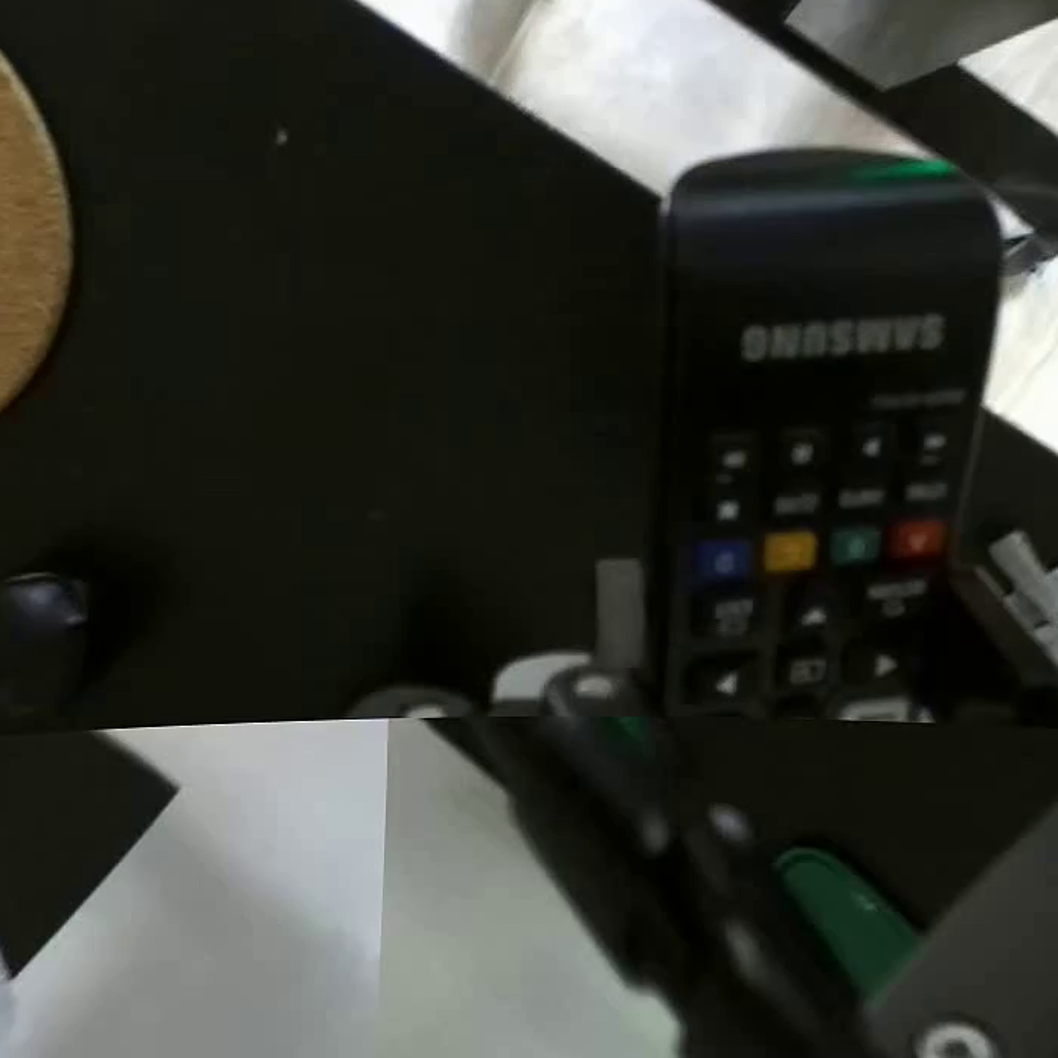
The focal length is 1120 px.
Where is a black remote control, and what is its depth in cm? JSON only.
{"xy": [831, 244], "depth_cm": 13.1}
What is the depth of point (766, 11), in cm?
37.8
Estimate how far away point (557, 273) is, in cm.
39.8
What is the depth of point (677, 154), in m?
0.394
